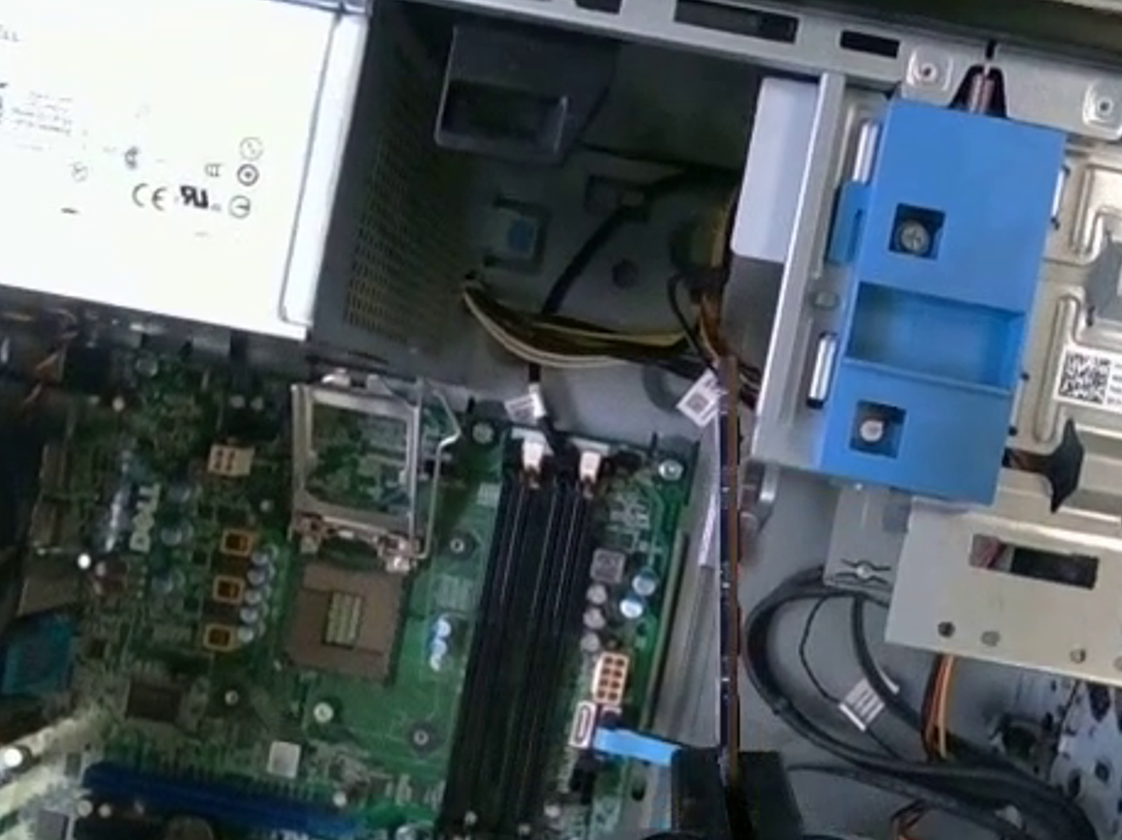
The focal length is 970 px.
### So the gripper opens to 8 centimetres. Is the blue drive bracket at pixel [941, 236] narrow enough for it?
Yes

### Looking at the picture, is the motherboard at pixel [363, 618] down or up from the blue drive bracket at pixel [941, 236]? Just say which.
Down

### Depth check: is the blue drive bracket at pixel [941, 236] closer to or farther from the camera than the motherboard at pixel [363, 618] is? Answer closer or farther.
Closer

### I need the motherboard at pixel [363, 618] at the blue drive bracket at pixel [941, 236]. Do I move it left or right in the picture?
Right

